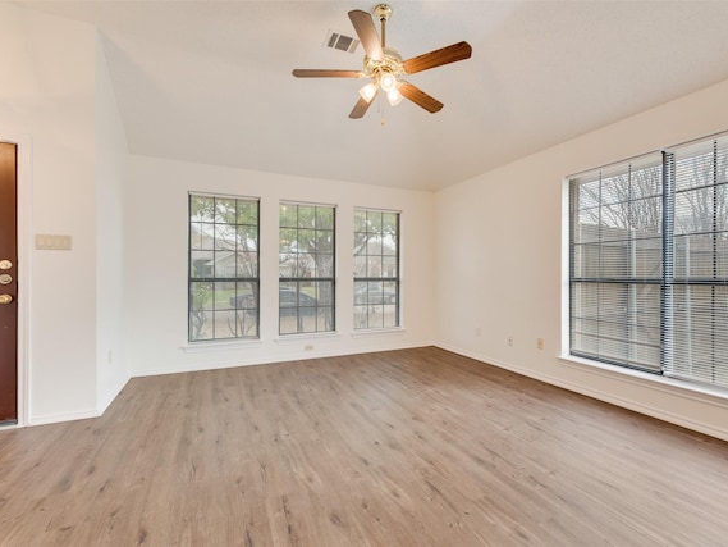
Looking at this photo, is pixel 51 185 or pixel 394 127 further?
pixel 394 127

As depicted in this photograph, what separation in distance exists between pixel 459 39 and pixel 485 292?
3.08 metres

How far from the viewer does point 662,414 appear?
279cm

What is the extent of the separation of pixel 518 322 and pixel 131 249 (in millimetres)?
4740

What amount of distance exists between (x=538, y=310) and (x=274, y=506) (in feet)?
11.1

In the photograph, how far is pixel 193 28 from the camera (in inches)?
112

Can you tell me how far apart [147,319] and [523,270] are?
458cm

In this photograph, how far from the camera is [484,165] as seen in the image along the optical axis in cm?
459

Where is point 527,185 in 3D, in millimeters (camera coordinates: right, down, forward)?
(2002, -1074, 4104)

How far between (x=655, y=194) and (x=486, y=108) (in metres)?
1.77

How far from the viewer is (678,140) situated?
2.74m

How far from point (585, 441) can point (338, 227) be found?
3928mm

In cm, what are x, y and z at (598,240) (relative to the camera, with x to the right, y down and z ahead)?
(246, -35, 350)

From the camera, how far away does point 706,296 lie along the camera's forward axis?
2.67 metres

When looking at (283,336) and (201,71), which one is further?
(283,336)

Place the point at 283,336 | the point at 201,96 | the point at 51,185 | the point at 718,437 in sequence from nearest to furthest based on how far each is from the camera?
1. the point at 718,437
2. the point at 51,185
3. the point at 201,96
4. the point at 283,336

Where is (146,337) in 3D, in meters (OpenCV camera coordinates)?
(-2.58, 0.76, 4.26)

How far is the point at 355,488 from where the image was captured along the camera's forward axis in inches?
78.2

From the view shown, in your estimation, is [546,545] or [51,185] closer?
[546,545]

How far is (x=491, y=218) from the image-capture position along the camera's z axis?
15.2 feet

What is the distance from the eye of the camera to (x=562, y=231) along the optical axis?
3.71 m

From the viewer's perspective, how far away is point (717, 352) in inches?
102

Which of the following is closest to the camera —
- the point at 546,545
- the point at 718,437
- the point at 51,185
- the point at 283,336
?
the point at 546,545
